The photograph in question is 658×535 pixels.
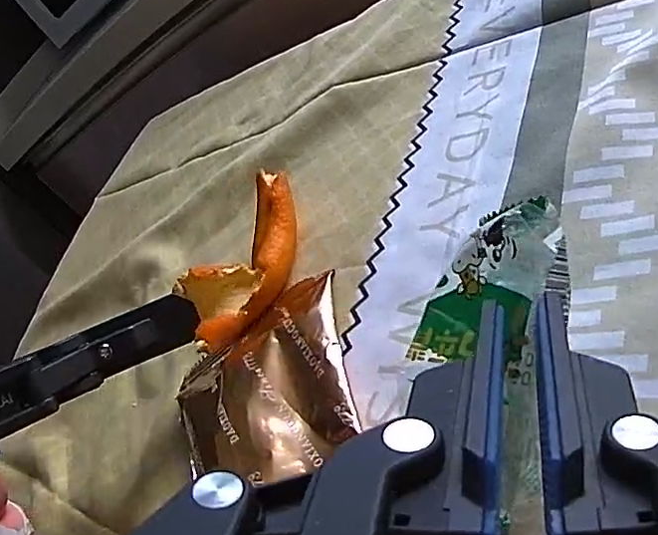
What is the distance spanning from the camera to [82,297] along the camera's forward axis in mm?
396

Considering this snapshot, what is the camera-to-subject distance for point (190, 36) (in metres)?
0.626

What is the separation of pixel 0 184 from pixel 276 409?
0.836m

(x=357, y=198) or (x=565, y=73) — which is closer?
(x=565, y=73)

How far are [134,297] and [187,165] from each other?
0.350 feet

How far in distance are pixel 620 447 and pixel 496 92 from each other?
0.606 feet

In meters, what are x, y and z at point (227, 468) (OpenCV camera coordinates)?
(-0.035, 0.064, 0.188)

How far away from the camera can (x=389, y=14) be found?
1.044ft

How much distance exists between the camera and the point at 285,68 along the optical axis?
1.308 ft

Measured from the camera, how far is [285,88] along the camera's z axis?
0.372 meters

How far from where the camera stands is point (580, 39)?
0.211m

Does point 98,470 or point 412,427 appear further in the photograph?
point 98,470

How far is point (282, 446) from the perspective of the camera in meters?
0.182

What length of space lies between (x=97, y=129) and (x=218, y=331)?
63.2 centimetres

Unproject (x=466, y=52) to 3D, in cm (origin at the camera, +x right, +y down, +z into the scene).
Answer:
(5.9, -9.6, 25.7)

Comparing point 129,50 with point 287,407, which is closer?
point 287,407

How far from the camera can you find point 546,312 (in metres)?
0.109

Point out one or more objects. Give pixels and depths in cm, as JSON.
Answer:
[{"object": "green packet", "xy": [485, 286], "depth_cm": 12.8}]
